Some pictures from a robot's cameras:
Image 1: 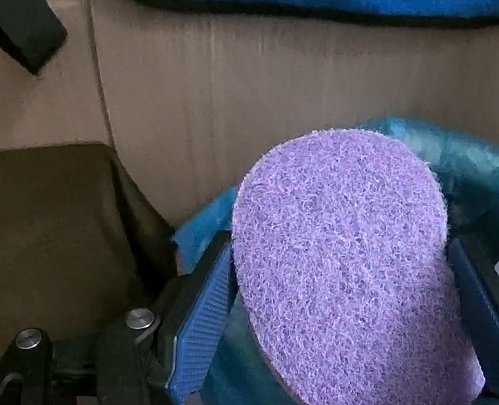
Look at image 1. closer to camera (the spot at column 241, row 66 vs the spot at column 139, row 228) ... spot at column 241, row 66
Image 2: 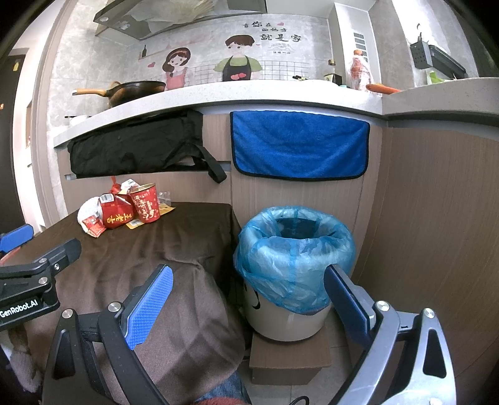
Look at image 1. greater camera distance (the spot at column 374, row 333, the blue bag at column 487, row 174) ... blue bag at column 487, row 174
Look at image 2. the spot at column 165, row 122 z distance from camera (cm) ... 47.2
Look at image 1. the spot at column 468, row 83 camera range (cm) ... 24.8
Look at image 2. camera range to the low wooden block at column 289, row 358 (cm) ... 35.8
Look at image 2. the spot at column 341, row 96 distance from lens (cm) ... 36.4
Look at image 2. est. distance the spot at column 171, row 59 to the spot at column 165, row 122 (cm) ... 82.8
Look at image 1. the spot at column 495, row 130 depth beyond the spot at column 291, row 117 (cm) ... 4.0
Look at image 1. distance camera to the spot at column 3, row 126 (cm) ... 22.6
